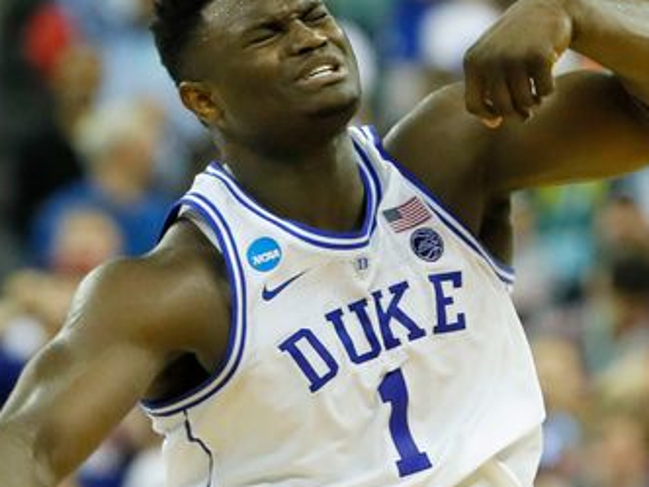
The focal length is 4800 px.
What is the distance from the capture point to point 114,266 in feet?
27.0

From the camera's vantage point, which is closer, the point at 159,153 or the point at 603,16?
the point at 603,16

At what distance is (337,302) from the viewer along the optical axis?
330 inches

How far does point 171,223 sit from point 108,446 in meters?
10.1

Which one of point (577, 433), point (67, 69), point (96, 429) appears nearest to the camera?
point (96, 429)

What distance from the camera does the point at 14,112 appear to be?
24.5 meters

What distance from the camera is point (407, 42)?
22.8m

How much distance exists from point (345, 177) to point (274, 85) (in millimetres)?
278

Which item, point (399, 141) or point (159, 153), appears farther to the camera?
point (159, 153)

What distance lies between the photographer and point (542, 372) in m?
19.2

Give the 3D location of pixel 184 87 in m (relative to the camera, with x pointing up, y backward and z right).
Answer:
(0.29, -8.88, -0.26)

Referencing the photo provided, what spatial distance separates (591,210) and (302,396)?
1309 centimetres

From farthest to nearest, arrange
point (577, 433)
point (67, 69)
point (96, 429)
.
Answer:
point (67, 69) → point (577, 433) → point (96, 429)

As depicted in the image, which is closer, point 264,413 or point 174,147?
point 264,413

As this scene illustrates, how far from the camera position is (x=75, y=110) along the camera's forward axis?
2279cm

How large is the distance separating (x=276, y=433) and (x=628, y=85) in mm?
864

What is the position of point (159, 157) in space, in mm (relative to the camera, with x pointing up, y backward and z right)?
(387, -21570, -743)

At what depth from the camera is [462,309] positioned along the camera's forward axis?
28.0 ft

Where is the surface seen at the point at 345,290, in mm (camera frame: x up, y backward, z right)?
(-82, -8425, 36)

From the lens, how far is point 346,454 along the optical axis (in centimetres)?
831

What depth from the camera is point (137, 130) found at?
21.2m

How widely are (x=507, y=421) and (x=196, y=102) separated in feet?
2.92

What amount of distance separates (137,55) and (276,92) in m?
14.5
